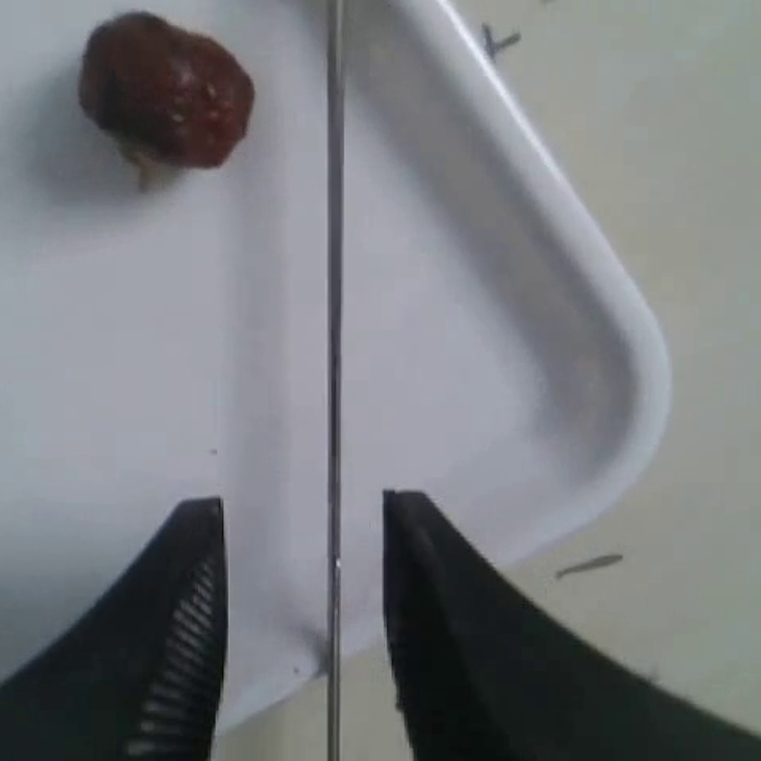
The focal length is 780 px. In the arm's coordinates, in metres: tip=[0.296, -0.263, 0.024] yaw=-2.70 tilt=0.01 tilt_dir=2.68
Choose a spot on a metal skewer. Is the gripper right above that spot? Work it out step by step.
Metal skewer: at (333, 316)
Going straight down, the gripper lands at: (297, 444)
Gap right in the image: about 0.007 m
Gap up in the image: about 0.026 m
Image right, in the arm's axes = (cos(yaw), sin(yaw)) = (cos(-2.70), sin(-2.70)) = (-0.904, -0.427)
Image up, in the arm's axes = (-sin(yaw), cos(yaw)) = (0.427, -0.904)
Move = gap right * image right + gap up * image up = 0.007 * (-0.904, -0.427) + 0.026 * (0.427, -0.904) = (0.005, -0.026) m
Target = tip + move = (0.296, -0.263) + (0.005, -0.026) = (0.301, -0.289) m
Distance to move = sqrt(0.005^2 + (-0.026)^2) = 0.026 m
Lined up (within 0.02 m)? 0.026 >= 0.02, so no
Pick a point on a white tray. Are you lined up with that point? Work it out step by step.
White tray: at (24, 397)
Going straight down, the gripper lands at: (297, 444)
Gap right in the image: about -0.052 m
Gap up in the image: about 0.009 m
Image right, in the arm's axes = (cos(yaw), sin(yaw)) = (cos(-2.70), sin(-2.70)) = (-0.904, -0.427)
Image up, in the arm's axes = (-sin(yaw), cos(yaw)) = (0.427, -0.904)
Move = gap right * image right + gap up * image up = -0.052 * (-0.904, -0.427) + 0.009 * (0.427, -0.904) = (0.051, 0.014) m
Target = tip + move = (0.296, -0.263) + (0.051, 0.014) = (0.347, -0.249) m
Distance to move = sqrt(0.051^2 + 0.014^2) = 0.053 m
Lined up (within 0.02 m)? 0.053 >= 0.02, so no
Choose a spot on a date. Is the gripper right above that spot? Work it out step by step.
Date: at (167, 87)
Going straight down, the gripper lands at: (297, 444)
Gap right in the image: about -0.019 m
Gap up in the image: about 0.067 m
Image right, in the arm's axes = (cos(yaw), sin(yaw)) = (cos(-2.70), sin(-2.70)) = (-0.904, -0.427)
Image up, in the arm's axes = (-sin(yaw), cos(yaw)) = (0.427, -0.904)
Move = gap right * image right + gap up * image up = -0.019 * (-0.904, -0.427) + 0.067 * (0.427, -0.904) = (0.046, -0.052) m
Target = tip + move = (0.296, -0.263) + (0.046, -0.052) = (0.342, -0.315) m
Distance to move = sqrt(0.046^2 + (-0.052)^2) = 0.069 m
Lined up (within 0.02 m)? 0.069 >= 0.02, so no
